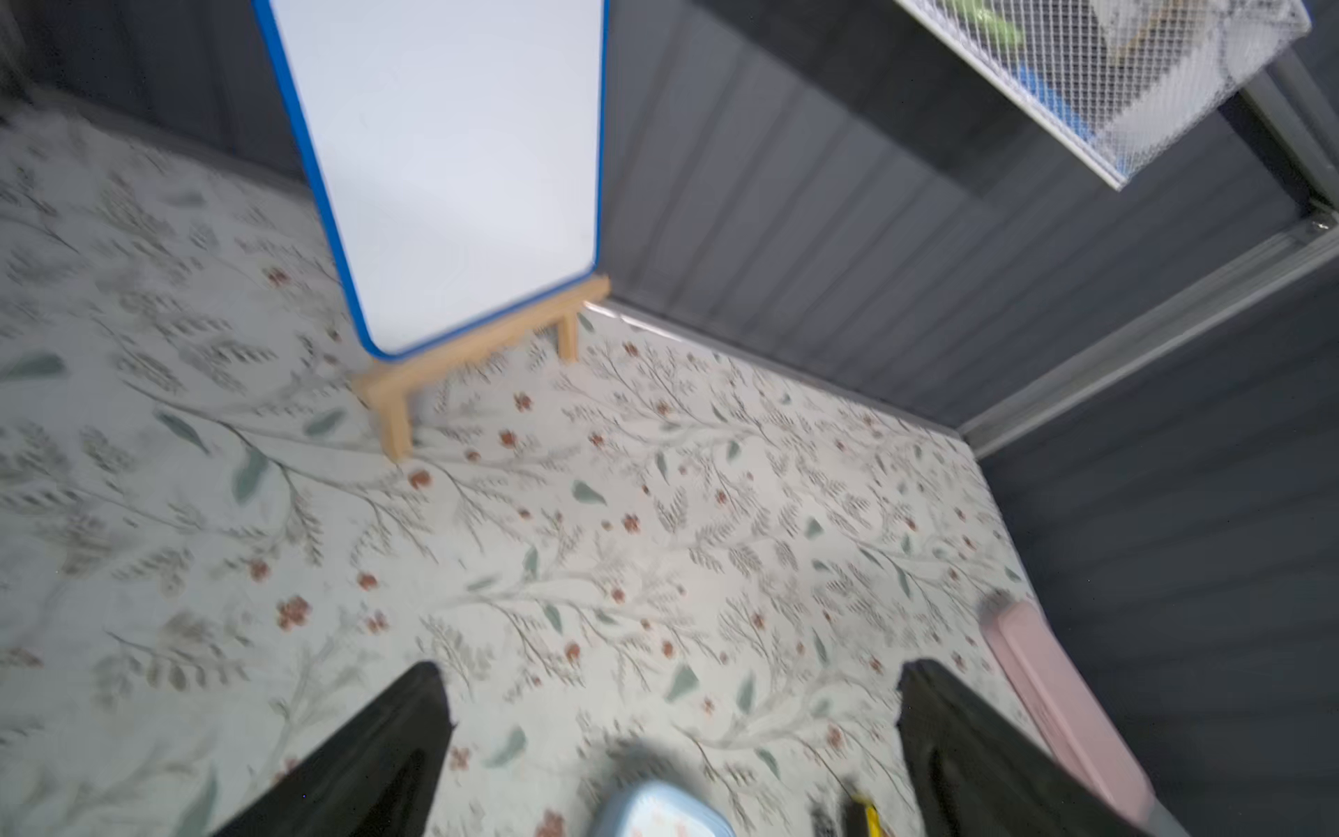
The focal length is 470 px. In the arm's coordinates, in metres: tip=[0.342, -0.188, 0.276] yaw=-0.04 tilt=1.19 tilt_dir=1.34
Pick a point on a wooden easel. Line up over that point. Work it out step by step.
Wooden easel: at (392, 381)
Going straight down, the gripper lands at: (474, 775)
Error right in the picture: about -0.109 m
Error up in the picture: about 0.186 m
Picture right, in the arm's axes = (cos(yaw), sin(yaw)) = (cos(-0.04), sin(-0.04)) = (0.999, -0.040)
Picture up, in the arm's axes = (-sin(yaw), cos(yaw)) = (0.040, 0.999)
Move = error right * picture right + error up * picture up = -0.109 * (0.999, -0.040) + 0.186 * (0.040, 0.999) = (-0.101, 0.190) m
Target = tip + move = (0.342, -0.188) + (-0.101, 0.190) = (0.241, 0.002) m
Length of the move = sqrt((-0.101)^2 + 0.190^2) = 0.215 m
Lined up before moving (within 0.02 m)? 0.215 >= 0.02, so no
